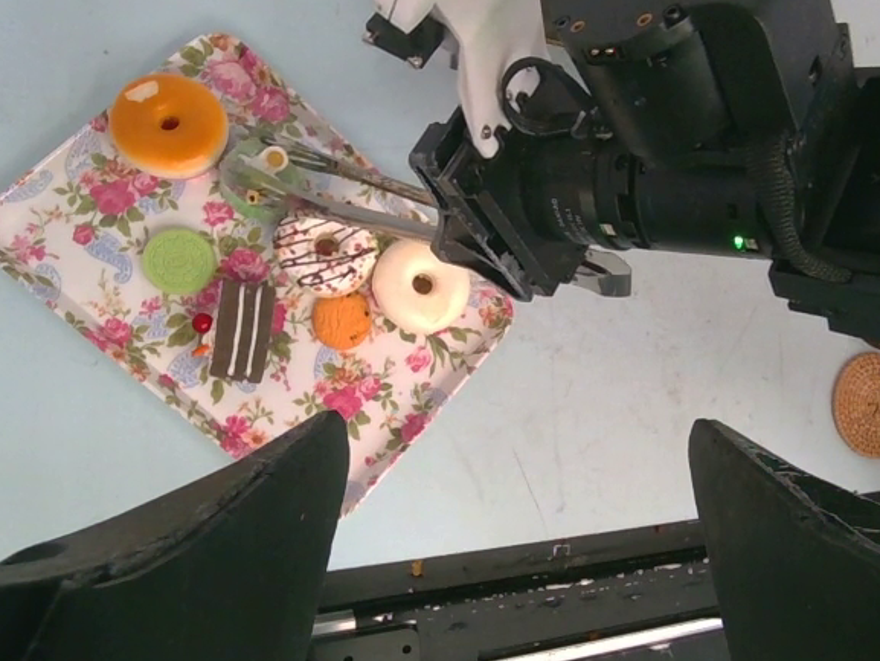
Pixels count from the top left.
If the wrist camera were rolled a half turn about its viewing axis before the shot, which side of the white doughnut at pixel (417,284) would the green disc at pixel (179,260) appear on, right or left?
right

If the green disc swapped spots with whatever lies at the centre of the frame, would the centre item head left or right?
left

